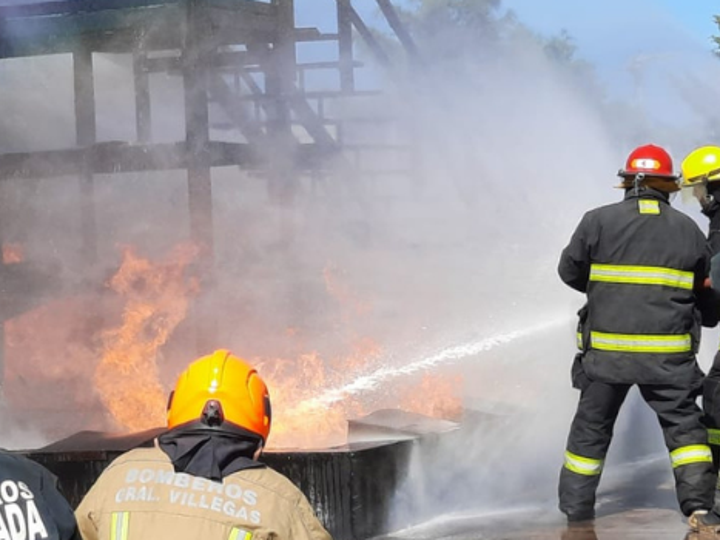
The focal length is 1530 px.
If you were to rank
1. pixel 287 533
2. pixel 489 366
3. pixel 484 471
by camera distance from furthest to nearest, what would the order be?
pixel 489 366
pixel 484 471
pixel 287 533

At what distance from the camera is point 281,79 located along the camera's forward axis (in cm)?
1152

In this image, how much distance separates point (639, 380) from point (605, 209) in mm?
737

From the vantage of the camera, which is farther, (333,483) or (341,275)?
(341,275)

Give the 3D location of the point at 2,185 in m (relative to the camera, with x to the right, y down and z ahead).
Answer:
(-2.65, -0.62, 11.28)

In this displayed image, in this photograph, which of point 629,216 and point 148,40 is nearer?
point 629,216

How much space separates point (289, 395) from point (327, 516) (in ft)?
9.42

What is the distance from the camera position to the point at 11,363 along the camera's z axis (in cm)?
1161

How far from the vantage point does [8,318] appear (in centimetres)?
1111

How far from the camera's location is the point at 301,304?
10.9 m

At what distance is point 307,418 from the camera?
9.16 metres

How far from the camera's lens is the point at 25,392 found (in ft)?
38.2

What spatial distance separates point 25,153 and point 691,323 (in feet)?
19.1

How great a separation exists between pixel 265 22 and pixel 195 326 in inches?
89.7

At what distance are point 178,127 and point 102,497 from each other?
1003 cm

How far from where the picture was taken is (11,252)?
37.7 feet

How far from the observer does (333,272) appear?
11.3m

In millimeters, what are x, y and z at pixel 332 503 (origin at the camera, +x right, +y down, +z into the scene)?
(-126, 1054, 6917)

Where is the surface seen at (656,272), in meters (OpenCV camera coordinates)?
(1.24, 0.01, 6.46)

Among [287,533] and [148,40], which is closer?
[287,533]

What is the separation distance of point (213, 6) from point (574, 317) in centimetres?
328

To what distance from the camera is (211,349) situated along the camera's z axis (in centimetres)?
1075

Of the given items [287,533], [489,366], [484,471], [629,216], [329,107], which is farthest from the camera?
[329,107]
